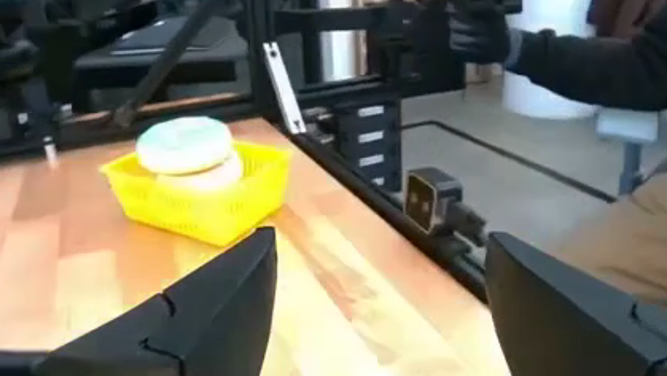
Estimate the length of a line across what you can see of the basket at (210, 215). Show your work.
Real size ≈ 15.4 cm
Edges: (122, 205), (283, 188)
Size in the image = √((283 - 122)² + (205 - 188)²) = 162 px
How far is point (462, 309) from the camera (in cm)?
35.9
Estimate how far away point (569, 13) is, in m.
2.912
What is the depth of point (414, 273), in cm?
40.2
